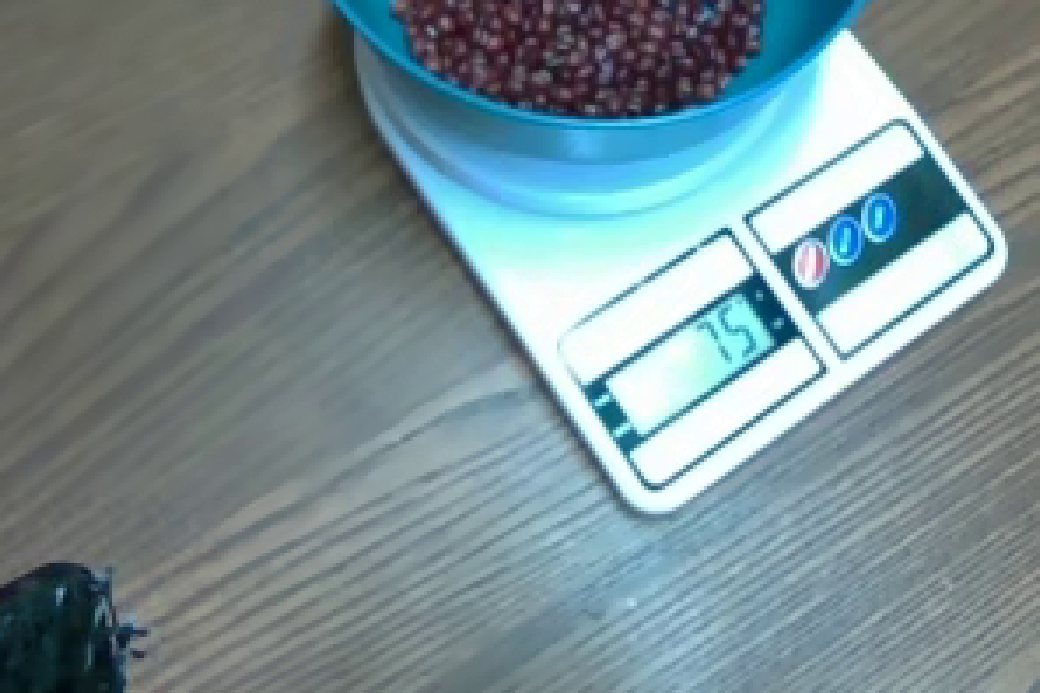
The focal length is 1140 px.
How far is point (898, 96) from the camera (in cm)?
38.4
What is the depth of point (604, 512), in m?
0.347
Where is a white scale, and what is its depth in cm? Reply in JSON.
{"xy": [712, 278], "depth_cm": 35.6}
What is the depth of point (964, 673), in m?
0.341
